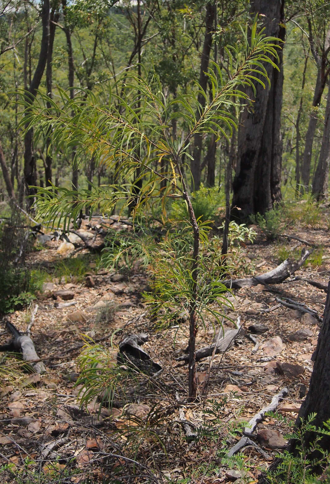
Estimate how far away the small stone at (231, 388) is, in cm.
287.1
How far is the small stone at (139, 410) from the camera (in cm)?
277.3
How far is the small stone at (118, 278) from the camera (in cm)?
566.4
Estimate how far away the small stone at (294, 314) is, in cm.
396.3
